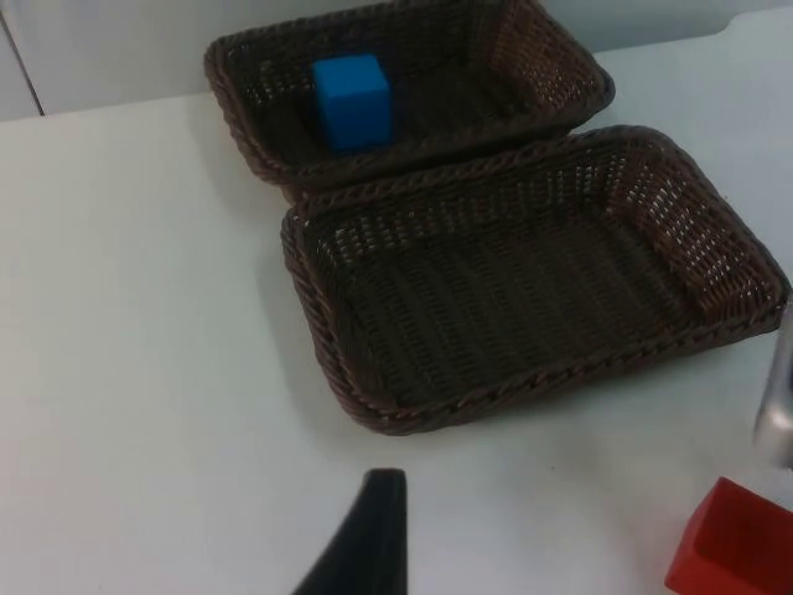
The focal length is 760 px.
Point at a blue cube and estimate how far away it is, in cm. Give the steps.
Location: (353, 92)
Edge pixels: (318, 107), (389, 96)
Size in the image = sqrt((389 - 318)**2 + (107 - 96)**2) = 72 px
True size ~ 5.6 cm
Depth = focal length * true size / size in the image = 760 * 5.6 / 72 = 59.1 cm
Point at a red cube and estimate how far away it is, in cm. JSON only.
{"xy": [736, 546], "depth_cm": 37.8}
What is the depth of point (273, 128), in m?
0.636
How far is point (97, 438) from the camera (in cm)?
46.9
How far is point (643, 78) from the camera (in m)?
0.719
